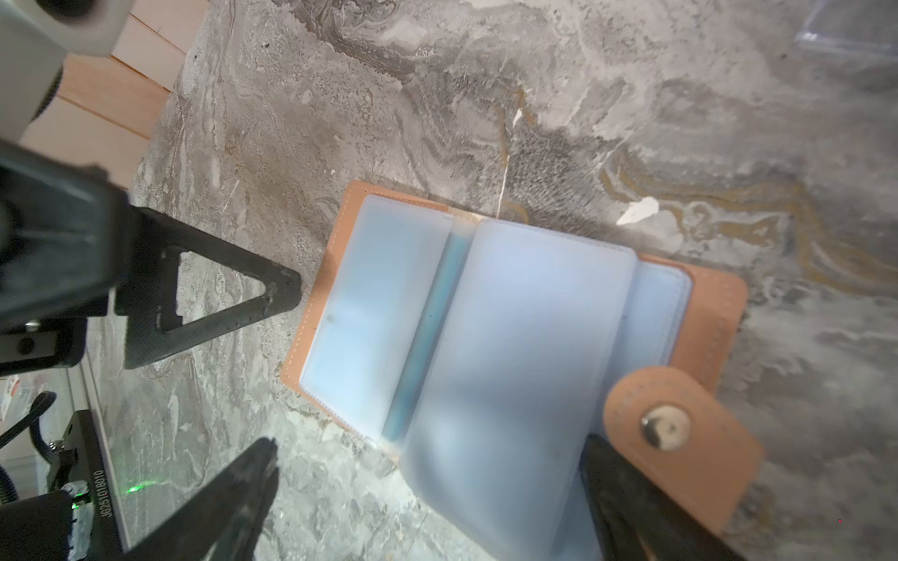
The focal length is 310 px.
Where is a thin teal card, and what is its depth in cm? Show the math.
Location: (427, 329)
Edge pixels: (391, 439), (464, 226)
Apparent size = sqrt((464 - 391)**2 + (439 - 226)**2) = 225 px
Physical size ~ 8.4 cm
Distance = focal length * physical size / apparent size = 310 * 8.4 / 225 = 11.6 cm
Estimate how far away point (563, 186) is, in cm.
12.2
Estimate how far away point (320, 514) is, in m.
0.149
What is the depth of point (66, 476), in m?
0.273
